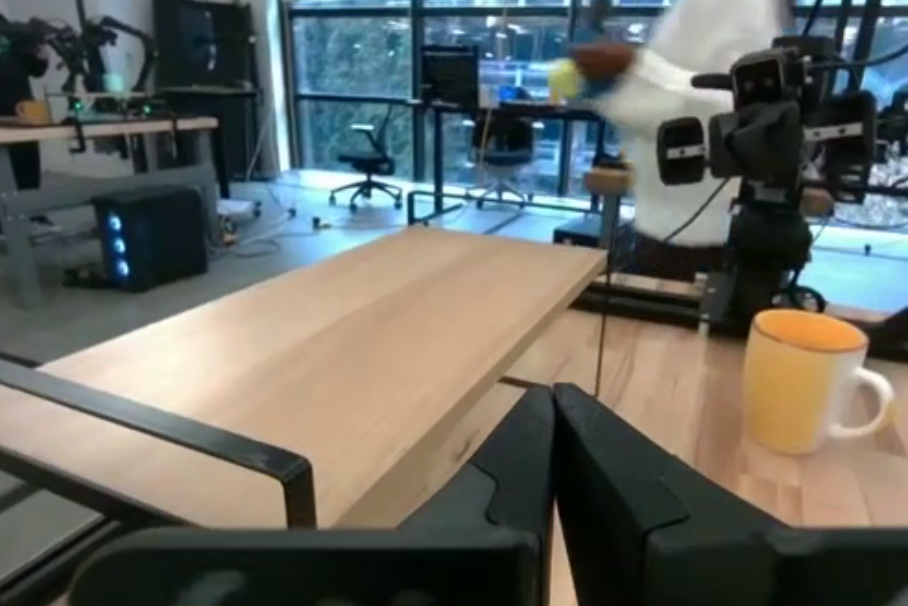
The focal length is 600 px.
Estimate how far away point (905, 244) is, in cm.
442.7
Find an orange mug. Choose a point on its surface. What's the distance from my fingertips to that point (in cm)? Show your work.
Where the fingertips would meet: at (548, 412), depth ≈ 11.0 cm
Orange mug: at (803, 379), depth ≈ 46.3 cm
Forward = object depth - fingertip depth = 46.3 - 11.0 = 35.3 cm
Right of the fingertips ≈ 23.2 cm
Down from the fingertips ≈ 3.7 cm
Distance = √(forward² + right² + down²) = √(35.3² + 23.2² + 3.7²) = 42.4 cm
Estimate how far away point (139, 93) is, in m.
3.431
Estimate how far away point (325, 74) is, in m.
5.493
